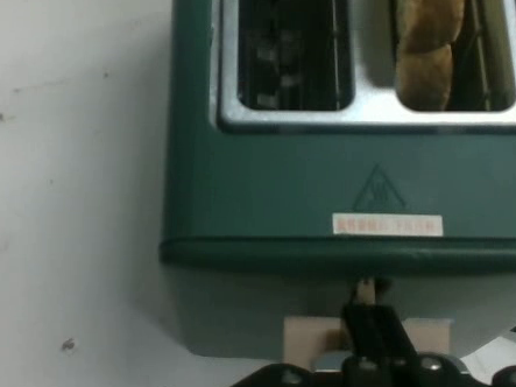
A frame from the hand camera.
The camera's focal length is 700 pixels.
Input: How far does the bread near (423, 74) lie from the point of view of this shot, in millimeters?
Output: 206 mm from the camera.
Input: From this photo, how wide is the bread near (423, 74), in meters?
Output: Looks like 0.016 m.
